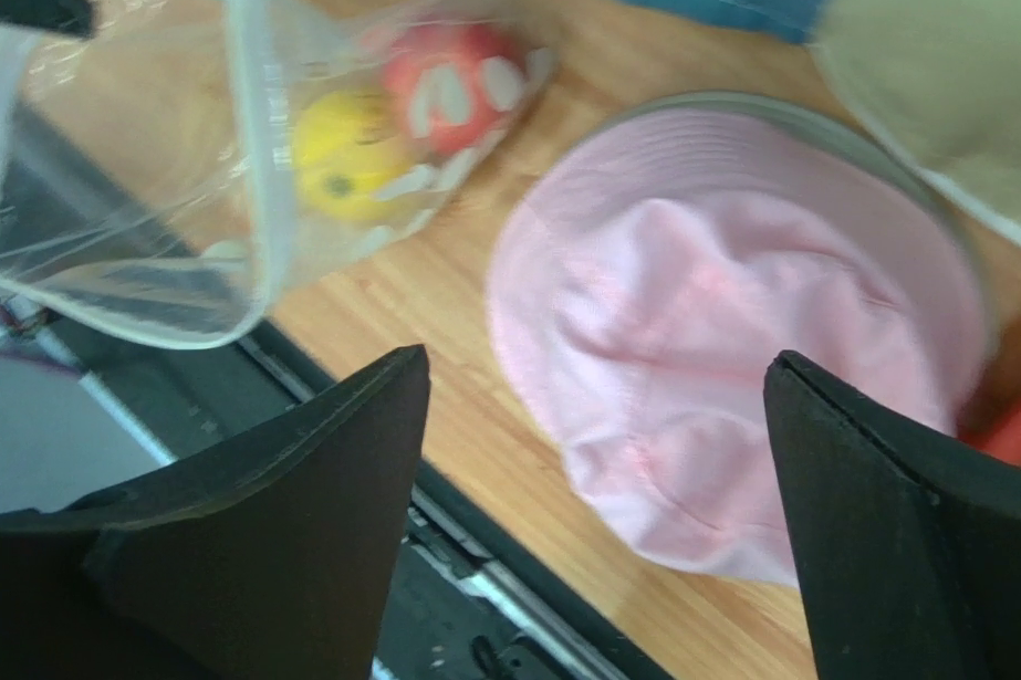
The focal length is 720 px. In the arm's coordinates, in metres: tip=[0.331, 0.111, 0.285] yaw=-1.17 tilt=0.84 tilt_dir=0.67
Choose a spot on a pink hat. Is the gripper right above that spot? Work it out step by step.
Pink hat: at (705, 250)
Going straight down, the gripper lands at: (704, 292)
Error right in the picture ≈ 0.003 m
Error up in the picture ≈ 0.018 m
Picture right, in the arm's axes = (cos(yaw), sin(yaw)) = (cos(-1.17), sin(-1.17)) = (0.390, -0.921)
Picture up, in the arm's axes = (-sin(yaw), cos(yaw)) = (0.921, 0.390)
Move = error right · picture right + error up · picture up = 0.003 · (0.390, -0.921) + 0.018 · (0.921, 0.390) = (0.018, 0.004) m
Goal = tip + move = (0.331, 0.111) + (0.018, 0.004) = (0.349, 0.115) m
Length of the move = √(0.018² + 0.004²) = 0.018 m
Lined up (within 0.02 m)? 0.018 < 0.02, so yes
